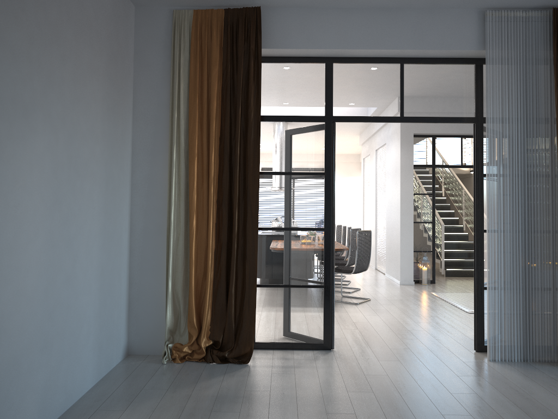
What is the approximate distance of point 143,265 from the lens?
424 cm

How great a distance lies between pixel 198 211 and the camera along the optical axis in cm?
417

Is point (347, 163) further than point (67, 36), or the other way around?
point (347, 163)

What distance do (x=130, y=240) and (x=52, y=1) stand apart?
2.10 m

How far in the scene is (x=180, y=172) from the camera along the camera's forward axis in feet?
13.7

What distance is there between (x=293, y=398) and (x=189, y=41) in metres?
3.05

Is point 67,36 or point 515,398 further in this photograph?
point 515,398

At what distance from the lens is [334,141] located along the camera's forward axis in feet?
14.6

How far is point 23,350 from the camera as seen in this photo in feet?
8.26

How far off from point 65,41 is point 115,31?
0.96 m

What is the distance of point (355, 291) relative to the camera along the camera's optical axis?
25.5 ft

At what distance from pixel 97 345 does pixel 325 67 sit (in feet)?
9.99

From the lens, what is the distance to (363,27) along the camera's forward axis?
169 inches

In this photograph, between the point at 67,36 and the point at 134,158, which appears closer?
the point at 67,36

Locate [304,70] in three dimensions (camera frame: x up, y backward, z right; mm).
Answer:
(1182, -4510, 242)

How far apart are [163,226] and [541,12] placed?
382 cm

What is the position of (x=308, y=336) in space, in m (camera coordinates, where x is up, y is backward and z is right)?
(-1.28, -4.42, 0.27)

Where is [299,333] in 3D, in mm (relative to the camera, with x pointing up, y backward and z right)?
(-1251, -4425, 187)

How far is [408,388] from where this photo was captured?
347 centimetres

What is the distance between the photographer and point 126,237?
13.6ft

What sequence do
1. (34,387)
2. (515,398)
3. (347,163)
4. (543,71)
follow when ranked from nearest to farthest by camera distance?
(34,387) → (515,398) → (543,71) → (347,163)

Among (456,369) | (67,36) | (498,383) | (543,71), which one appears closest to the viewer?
(67,36)

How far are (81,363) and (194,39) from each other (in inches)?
109
